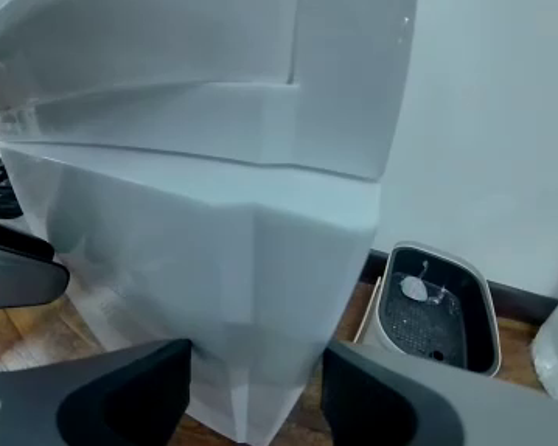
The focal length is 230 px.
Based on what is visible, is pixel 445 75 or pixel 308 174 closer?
pixel 308 174

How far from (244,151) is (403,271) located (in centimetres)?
40.4

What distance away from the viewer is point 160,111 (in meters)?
0.06

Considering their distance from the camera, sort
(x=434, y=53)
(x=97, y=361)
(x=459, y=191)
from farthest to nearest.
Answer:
(x=459, y=191) > (x=434, y=53) > (x=97, y=361)

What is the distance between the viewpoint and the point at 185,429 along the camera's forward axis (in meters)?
0.25

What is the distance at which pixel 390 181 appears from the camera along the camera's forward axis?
0.42 meters

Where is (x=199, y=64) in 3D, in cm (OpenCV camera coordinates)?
(-2.0, -4.2, 5.3)

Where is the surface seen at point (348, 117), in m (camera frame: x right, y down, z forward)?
(0.017, -0.025, 0.052)

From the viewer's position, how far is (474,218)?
15.82 inches

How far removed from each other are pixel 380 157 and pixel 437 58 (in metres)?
0.43

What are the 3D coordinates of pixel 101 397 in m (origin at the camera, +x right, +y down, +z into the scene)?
(-0.040, 0.041, 0.037)

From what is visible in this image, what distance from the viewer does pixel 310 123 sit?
5.4cm

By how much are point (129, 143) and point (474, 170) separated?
0.52 meters

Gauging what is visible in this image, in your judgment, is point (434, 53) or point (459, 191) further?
point (459, 191)

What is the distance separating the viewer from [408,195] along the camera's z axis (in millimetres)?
424

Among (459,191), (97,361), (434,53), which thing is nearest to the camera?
(97,361)

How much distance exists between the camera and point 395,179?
0.42 meters

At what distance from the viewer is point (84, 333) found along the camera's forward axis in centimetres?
34.2

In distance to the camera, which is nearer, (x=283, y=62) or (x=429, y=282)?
(x=283, y=62)

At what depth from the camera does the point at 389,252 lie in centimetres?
47.8

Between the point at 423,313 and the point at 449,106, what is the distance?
1.126ft

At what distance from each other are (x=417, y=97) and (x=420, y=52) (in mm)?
76

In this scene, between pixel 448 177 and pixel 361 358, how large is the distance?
45.1 centimetres
